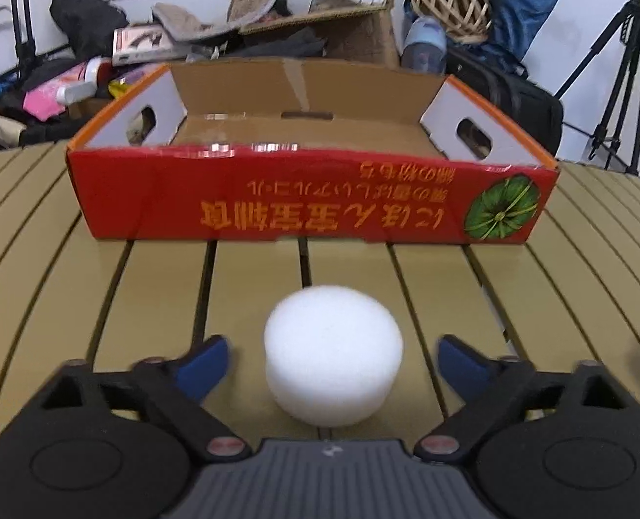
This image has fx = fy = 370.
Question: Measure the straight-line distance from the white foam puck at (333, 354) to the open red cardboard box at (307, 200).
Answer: ~0.106 m

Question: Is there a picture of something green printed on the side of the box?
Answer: Yes, there is a round green picture on the side of the box.

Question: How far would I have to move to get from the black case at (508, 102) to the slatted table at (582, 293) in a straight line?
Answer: ~0.281 m

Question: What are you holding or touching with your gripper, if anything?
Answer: Nothing is gripped; the fingers are open on either side of a rounded white object.

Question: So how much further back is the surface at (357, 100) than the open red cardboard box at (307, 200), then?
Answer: ~0.181 m

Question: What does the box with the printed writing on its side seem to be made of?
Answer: Cardboard

